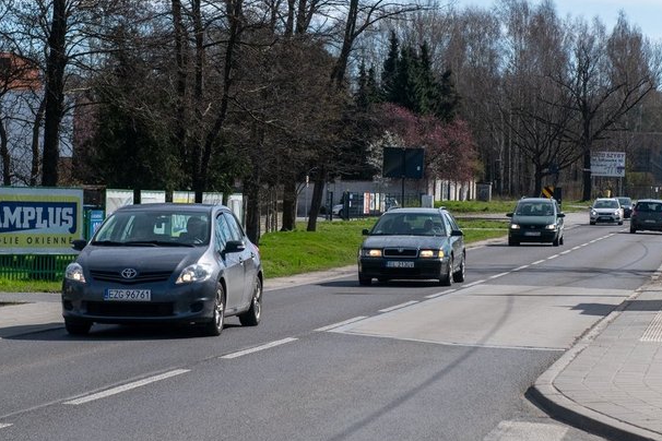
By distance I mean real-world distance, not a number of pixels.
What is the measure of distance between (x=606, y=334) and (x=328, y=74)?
2641cm

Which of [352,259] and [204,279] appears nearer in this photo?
[204,279]

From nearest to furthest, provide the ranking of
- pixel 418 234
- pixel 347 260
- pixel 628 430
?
pixel 628 430, pixel 418 234, pixel 347 260

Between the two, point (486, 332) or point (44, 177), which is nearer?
point (486, 332)

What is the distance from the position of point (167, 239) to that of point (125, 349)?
7.26 feet

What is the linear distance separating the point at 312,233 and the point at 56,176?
15.2m

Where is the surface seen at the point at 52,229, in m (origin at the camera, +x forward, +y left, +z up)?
(25.37, 5.62, -0.18)

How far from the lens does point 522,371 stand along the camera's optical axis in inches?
479

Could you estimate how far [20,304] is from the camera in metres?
19.5

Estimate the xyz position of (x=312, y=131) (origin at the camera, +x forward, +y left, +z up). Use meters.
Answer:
(34.36, 0.50, 2.47)

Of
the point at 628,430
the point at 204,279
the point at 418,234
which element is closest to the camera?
the point at 628,430

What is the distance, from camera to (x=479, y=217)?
77285mm

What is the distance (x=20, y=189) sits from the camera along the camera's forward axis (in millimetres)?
25175

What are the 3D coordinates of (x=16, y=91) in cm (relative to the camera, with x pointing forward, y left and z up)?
(4165, 1045, 432)

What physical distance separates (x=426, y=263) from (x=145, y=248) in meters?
10.7

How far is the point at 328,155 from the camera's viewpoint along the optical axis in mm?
44043

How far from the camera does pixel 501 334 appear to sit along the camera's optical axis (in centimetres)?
1585

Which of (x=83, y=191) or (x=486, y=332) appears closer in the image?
(x=486, y=332)

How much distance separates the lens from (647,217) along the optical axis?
59.6 meters

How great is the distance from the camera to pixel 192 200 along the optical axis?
30.1 m

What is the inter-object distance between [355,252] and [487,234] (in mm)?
18958

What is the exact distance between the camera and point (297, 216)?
243 feet

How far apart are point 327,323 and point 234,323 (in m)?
1.26
